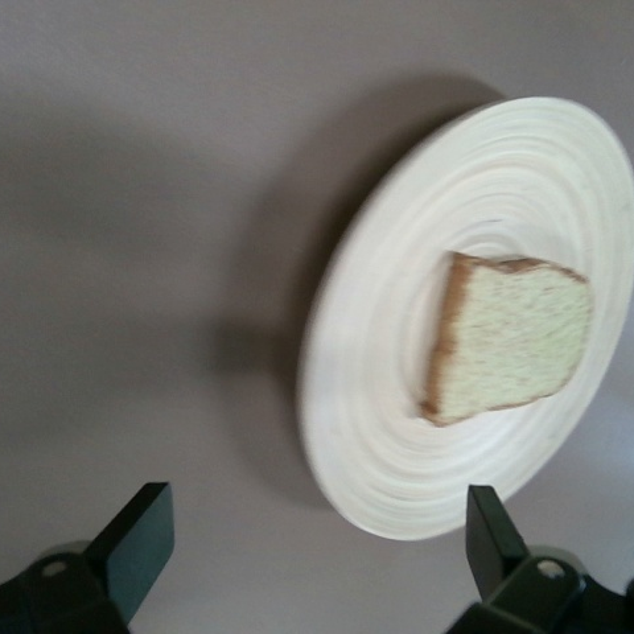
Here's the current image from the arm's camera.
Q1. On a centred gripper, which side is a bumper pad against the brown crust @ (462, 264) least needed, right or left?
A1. left

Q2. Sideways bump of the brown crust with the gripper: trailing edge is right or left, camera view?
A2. left

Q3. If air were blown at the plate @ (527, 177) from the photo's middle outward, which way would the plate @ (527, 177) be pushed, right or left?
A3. right

